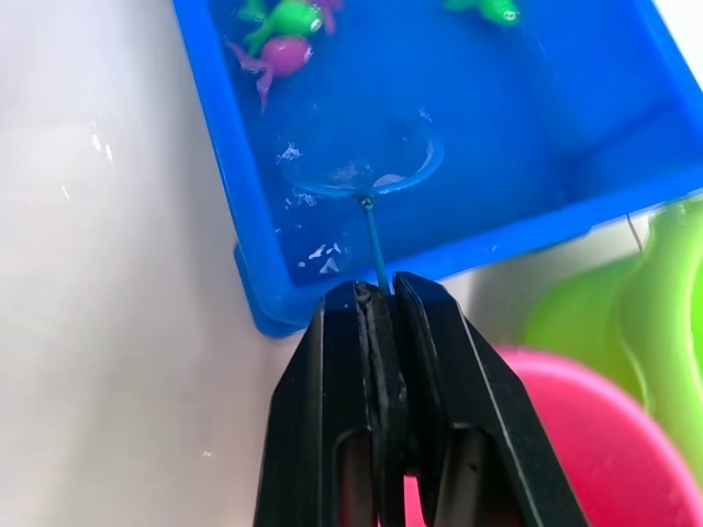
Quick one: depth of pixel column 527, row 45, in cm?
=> 23.8 centimeters.
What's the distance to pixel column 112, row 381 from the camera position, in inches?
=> 6.9 inches.
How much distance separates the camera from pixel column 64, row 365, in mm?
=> 174 millimeters.
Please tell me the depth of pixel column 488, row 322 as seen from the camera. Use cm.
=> 20.8 centimeters.
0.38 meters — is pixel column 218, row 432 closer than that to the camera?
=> Yes.
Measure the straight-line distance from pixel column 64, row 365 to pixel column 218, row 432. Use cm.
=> 6.8 centimeters.
